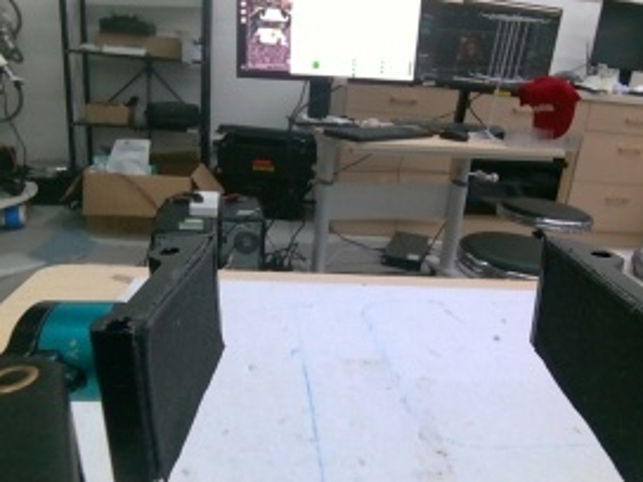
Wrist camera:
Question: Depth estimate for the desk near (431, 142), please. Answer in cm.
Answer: 156 cm

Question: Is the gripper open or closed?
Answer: The gripper is open.

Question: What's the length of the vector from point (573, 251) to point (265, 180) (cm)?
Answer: 280 cm

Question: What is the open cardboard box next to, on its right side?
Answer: A black case

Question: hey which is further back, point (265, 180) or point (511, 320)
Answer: Point (265, 180)

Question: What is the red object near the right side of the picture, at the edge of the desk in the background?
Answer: It is a red cap.

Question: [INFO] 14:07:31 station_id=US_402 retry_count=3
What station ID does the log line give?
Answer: US_402

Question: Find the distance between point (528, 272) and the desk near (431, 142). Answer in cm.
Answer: 53 cm

